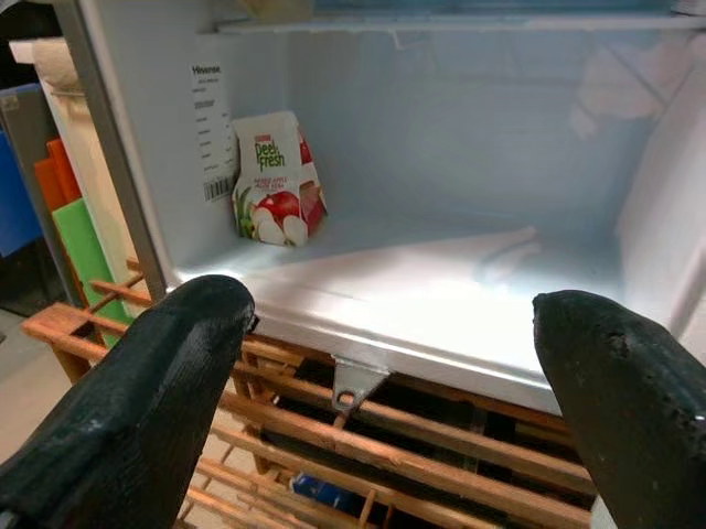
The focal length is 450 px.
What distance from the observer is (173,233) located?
0.368 metres

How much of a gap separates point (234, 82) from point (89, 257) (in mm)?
903

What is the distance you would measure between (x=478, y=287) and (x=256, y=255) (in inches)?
7.61

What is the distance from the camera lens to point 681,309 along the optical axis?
0.224 meters

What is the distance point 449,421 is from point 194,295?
273 mm

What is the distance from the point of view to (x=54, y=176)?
98.8 cm

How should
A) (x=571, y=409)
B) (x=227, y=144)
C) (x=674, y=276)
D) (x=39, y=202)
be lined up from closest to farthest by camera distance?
(x=571, y=409) < (x=674, y=276) < (x=227, y=144) < (x=39, y=202)

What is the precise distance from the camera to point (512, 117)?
39.1 centimetres

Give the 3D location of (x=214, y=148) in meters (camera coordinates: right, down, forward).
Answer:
(-0.120, -0.097, 0.390)

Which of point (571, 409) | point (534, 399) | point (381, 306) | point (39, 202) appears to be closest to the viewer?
point (571, 409)

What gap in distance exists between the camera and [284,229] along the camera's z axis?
0.402 metres

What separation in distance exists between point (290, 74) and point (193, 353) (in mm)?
411

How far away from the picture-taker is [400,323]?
1.062ft

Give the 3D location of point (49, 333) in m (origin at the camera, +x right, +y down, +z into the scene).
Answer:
(-0.254, 0.062, 0.375)

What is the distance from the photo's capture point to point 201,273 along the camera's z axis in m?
0.380

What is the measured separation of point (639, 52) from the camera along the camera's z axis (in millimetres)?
321

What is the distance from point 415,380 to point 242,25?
1.003ft

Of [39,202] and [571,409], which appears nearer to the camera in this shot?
[571,409]

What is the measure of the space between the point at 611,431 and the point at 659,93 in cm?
34.6

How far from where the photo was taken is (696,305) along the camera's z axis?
0.216m

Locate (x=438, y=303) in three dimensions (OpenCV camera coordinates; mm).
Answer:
(66, 34, 341)

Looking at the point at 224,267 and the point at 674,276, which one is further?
the point at 224,267

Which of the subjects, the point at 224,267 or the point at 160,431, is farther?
the point at 224,267
